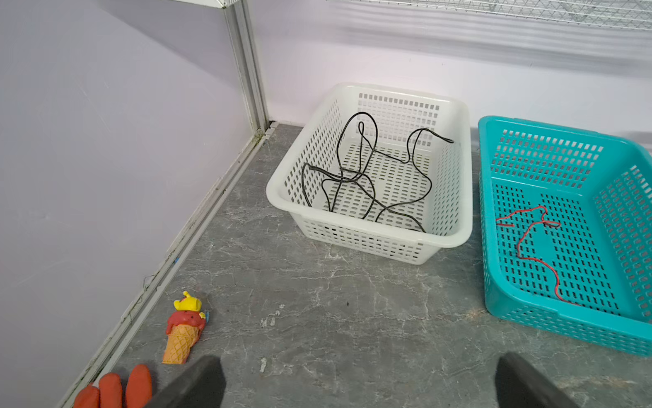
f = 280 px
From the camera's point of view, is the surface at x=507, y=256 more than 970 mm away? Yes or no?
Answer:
No.
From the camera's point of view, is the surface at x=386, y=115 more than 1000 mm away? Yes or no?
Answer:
No.
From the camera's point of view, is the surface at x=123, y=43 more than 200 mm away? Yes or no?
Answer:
Yes.
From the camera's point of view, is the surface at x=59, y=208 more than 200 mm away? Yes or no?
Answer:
Yes.
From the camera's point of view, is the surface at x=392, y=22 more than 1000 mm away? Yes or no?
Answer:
No.
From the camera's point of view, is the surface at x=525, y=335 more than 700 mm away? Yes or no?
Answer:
No.
